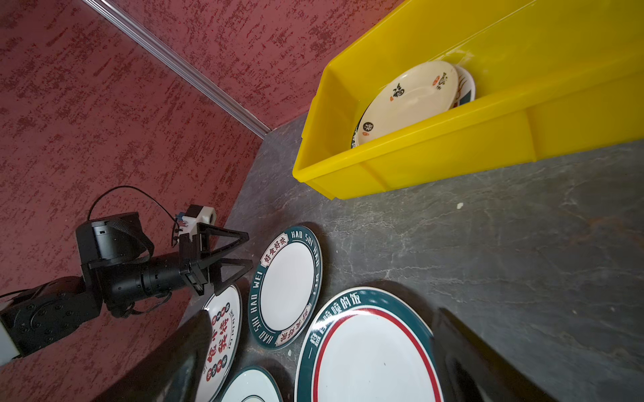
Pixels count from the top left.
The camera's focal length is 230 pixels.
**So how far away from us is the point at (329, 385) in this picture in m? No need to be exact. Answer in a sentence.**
Along the camera's viewing axis, the point at (329, 385) is 0.25 m out.

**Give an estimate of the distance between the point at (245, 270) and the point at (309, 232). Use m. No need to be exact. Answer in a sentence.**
The real-world distance between the point at (245, 270) and the point at (309, 232) is approximately 0.16 m.

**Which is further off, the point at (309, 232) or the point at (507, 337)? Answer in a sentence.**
Ranking the point at (309, 232) and the point at (507, 337) by depth, the farther comes out as the point at (309, 232).

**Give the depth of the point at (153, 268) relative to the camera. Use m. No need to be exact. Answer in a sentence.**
From the look of it, the point at (153, 268) is 0.34 m from the camera.

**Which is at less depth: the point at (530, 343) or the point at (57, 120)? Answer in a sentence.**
Between the point at (530, 343) and the point at (57, 120), the lens is nearest to the point at (530, 343).

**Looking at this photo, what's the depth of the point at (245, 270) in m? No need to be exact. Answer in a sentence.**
Relative to the camera, the point at (245, 270) sits at a depth of 0.44 m.

